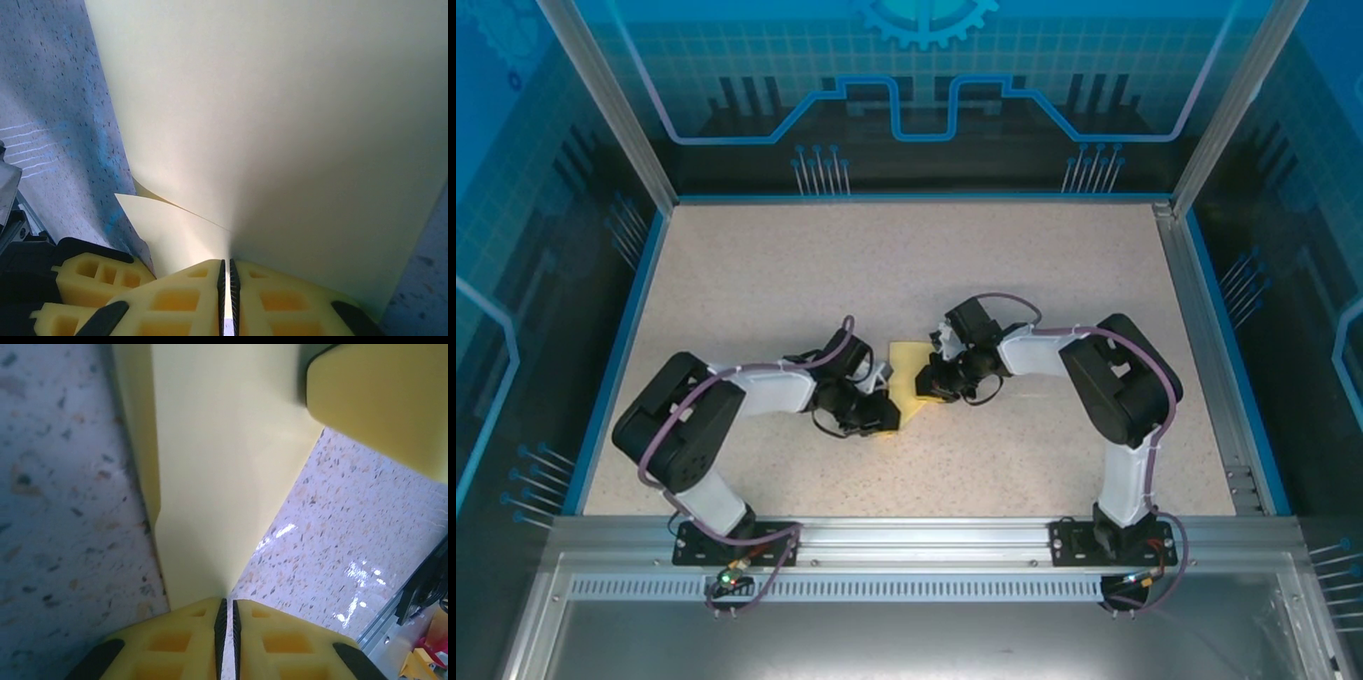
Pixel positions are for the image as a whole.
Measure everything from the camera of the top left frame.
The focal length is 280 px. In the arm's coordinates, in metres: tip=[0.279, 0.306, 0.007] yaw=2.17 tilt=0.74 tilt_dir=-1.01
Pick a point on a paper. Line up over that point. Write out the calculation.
Paper: at (280, 119)
Where the gripper would land: (233, 268)
Error right in the image: about 0.016 m
Error up in the image: about 0.055 m
Image right, in the arm's axes = (cos(yaw), sin(yaw)) = (cos(2.17), sin(2.17)) = (-0.564, 0.826)
Image up, in the arm's axes = (-sin(yaw), cos(yaw)) = (-0.826, -0.564)
Move = error right * image right + error up * image up = 0.016 * (-0.564, 0.826) + 0.055 * (-0.826, -0.564) = (-0.054, -0.018) m
Target = tip + move = (0.279, 0.306) + (-0.054, -0.018) = (0.225, 0.288) m
Distance to move = sqrt((-0.054)^2 + (-0.018)^2) = 0.057 m
Lined up already (within 0.02 m)? 0.057 >= 0.02, so no
